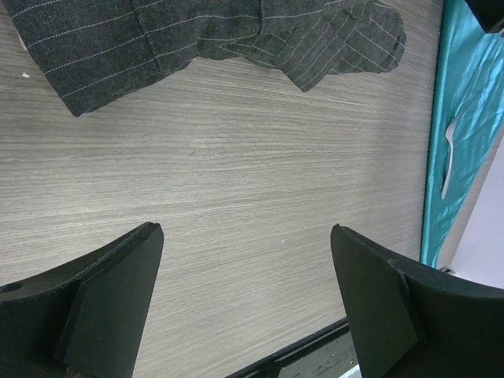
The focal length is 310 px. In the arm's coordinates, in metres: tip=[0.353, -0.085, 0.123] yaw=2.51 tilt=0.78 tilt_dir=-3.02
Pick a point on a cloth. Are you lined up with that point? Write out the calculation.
Cloth: at (98, 50)
Spot straight below the gripper: (161, 171)
Error right in the picture ≈ -0.040 m
Error up in the picture ≈ 0.081 m
Picture right, in the arm's axes = (cos(yaw), sin(yaw)) = (cos(2.51), sin(2.51)) = (-0.807, 0.590)
Picture up, in the arm's axes = (-sin(yaw), cos(yaw)) = (-0.590, -0.807)
Move = error right × picture right + error up × picture up = -0.040 × (-0.807, 0.590) + 0.081 × (-0.590, -0.807) = (-0.016, -0.089) m
Target = tip + move = (0.353, -0.085) + (-0.016, -0.089) = (0.337, -0.174) m
Distance to move = √((-0.016)² + (-0.089)²) = 0.090 m
Lined up (within 0.02 m)? 0.090 ≥ 0.02, so no
